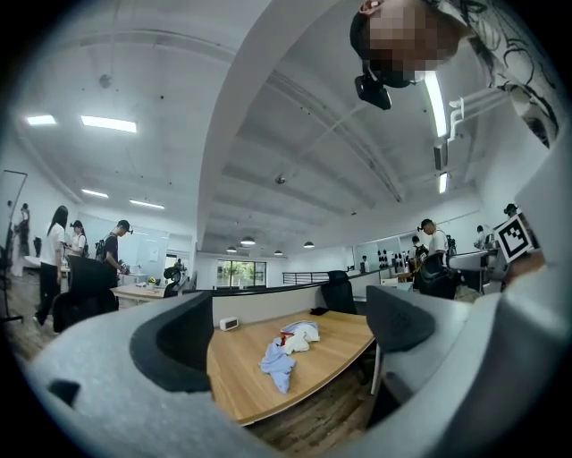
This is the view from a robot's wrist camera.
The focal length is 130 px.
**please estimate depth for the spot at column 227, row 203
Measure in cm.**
441.6 centimeters.

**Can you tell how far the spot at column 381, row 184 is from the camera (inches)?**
That's 150.8 inches.

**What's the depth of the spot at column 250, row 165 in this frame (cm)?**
316.5 centimeters from the camera.

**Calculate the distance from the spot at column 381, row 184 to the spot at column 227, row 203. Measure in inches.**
Straight line: 204.8 inches.

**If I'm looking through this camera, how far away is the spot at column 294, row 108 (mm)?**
About 1833 millimeters from the camera.

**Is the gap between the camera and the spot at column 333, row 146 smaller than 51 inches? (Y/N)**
N

